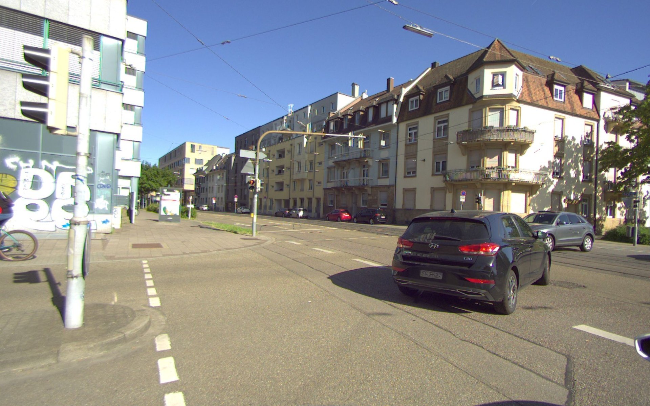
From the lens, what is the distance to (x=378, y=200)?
130 feet

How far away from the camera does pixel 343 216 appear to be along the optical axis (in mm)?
40114

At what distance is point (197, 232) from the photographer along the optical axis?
16.2 meters

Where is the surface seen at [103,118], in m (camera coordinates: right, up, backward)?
(-9.03, 3.37, -13.41)

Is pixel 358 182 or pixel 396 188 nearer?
pixel 396 188

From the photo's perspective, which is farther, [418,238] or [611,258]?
[611,258]

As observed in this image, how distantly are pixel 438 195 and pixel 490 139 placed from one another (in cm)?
691

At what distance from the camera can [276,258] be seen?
31.2 feet

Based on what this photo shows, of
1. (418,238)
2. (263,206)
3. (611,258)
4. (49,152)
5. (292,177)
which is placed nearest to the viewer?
(418,238)

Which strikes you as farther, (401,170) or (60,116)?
(401,170)

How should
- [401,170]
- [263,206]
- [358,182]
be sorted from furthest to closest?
[263,206] > [358,182] > [401,170]

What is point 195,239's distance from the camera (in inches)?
522

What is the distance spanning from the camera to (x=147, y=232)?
14690mm

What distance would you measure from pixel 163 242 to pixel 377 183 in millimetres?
30045

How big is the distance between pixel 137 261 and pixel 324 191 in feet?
133

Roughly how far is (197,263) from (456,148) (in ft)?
92.7

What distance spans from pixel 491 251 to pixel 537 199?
101ft

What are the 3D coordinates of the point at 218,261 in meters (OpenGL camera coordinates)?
(-2.86, -1.41, -8.72)

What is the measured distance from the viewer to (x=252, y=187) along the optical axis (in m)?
17.2

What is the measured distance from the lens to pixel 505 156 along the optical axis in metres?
29.0

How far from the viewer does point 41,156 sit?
1241cm

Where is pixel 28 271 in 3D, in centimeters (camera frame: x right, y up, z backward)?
(-613, -129, -683)

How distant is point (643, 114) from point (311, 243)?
34.0 m
